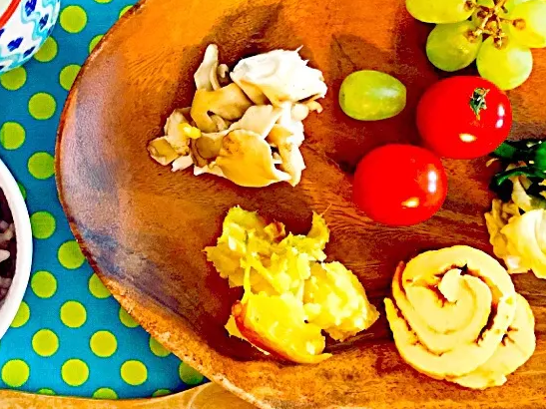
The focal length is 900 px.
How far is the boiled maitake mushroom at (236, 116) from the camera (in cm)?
32.7
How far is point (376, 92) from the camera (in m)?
0.326
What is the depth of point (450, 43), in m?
0.325
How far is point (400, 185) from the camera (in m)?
0.320
